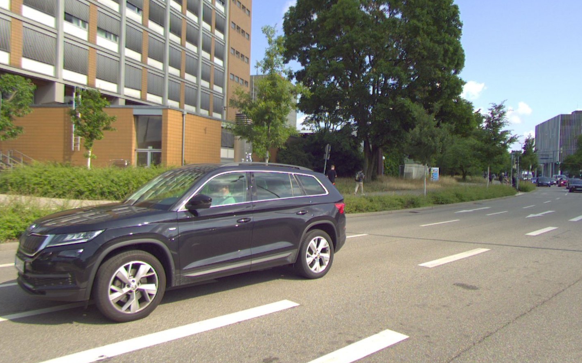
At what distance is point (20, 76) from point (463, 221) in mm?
26012

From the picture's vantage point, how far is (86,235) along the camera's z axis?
13.4 feet

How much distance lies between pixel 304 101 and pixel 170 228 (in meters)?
36.3

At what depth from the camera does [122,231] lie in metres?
4.08

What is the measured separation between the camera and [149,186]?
577 centimetres

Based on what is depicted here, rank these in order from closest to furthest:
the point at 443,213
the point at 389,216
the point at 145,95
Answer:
the point at 389,216 < the point at 443,213 < the point at 145,95

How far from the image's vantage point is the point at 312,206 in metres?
6.01

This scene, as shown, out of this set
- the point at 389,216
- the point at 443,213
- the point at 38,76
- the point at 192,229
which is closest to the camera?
the point at 192,229

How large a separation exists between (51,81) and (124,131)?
10.3 meters

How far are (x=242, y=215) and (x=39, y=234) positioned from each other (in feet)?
7.37

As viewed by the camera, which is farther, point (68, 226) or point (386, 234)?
point (386, 234)

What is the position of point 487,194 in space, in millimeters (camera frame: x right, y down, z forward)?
(12959, 822, 27202)

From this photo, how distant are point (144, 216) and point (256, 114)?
9039mm

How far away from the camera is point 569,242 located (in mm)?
9808

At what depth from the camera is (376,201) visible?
725 inches

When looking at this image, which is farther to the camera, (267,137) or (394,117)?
(394,117)

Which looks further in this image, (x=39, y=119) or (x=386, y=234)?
(x=39, y=119)

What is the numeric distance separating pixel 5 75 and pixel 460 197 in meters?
28.1

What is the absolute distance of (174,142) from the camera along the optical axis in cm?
2579

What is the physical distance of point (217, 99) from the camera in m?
55.2

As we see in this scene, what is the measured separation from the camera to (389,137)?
3100cm

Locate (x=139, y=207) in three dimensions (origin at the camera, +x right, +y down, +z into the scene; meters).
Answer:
(-1.67, 0.28, 4.45)

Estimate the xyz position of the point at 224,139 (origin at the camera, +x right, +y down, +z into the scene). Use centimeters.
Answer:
(-527, -318, 3165)
